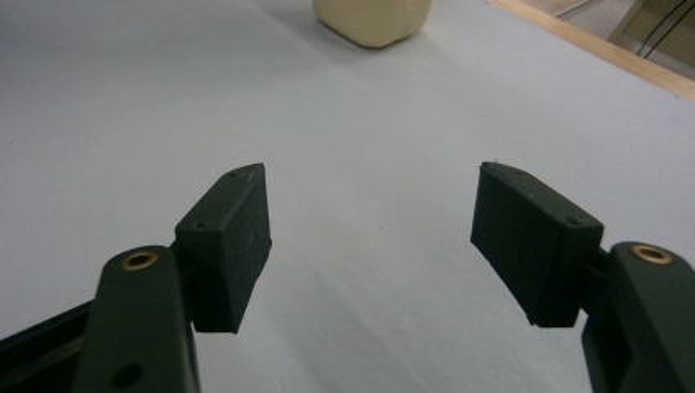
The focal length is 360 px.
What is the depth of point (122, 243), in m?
0.166
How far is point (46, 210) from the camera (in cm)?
17.2
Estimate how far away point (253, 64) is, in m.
0.265
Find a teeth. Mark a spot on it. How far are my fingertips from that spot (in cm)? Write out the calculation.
Where the fingertips would meet: pixel (375, 217), depth ≈ 11.2 cm
Teeth: pixel (374, 22), depth ≈ 27.4 cm
Forward = object depth - fingertip depth = 27.4 - 11.2 = 16.2 cm
Right of the fingertips ≈ 1.2 cm
Down from the fingertips ≈ -14.1 cm
Distance = sqrt(forward^2 + right^2 + down^2) = sqrt(16.2^2 + 1.2^2 + (-14.1)^2) = 21.5 cm
